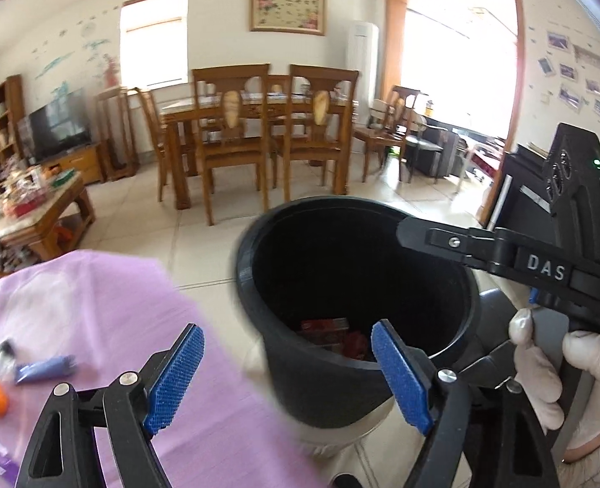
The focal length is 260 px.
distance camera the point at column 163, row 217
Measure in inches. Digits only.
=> 69.9
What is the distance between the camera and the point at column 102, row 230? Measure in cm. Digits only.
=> 162.1
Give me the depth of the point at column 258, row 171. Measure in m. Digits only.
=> 2.076
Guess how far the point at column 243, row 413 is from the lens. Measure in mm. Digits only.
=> 141
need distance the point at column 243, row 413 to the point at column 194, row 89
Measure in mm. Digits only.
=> 1496
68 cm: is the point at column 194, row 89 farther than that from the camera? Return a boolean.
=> True
